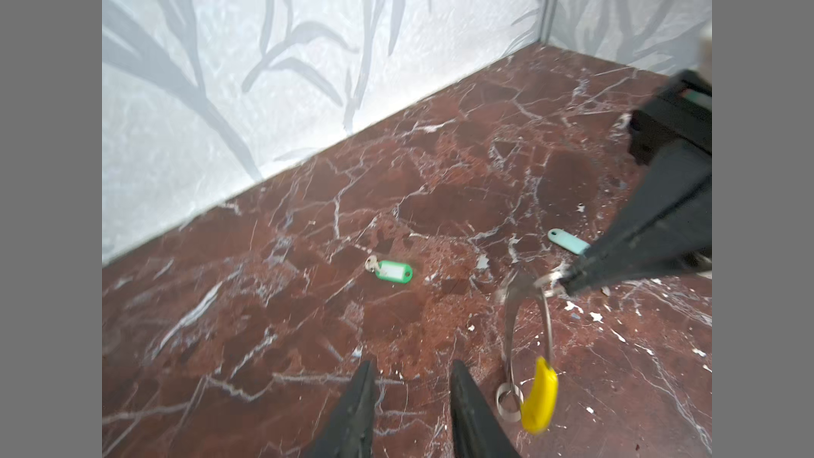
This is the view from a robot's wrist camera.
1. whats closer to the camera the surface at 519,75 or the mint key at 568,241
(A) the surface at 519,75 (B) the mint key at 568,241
B
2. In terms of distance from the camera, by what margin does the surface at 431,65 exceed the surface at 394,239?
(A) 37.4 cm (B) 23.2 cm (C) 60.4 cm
B
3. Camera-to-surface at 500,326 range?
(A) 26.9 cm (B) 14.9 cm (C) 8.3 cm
A
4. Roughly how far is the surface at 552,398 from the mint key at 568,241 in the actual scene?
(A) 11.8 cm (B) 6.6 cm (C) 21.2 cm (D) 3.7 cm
C
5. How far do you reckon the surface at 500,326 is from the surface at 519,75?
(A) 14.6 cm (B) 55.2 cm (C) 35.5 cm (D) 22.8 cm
B
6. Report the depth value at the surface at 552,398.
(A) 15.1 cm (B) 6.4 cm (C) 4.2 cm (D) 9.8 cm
A
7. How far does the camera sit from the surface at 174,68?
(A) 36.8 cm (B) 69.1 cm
A
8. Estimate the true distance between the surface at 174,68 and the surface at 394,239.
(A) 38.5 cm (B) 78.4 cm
A
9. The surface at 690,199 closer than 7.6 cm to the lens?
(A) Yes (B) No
B
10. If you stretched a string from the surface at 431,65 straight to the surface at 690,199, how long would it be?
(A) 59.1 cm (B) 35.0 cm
A
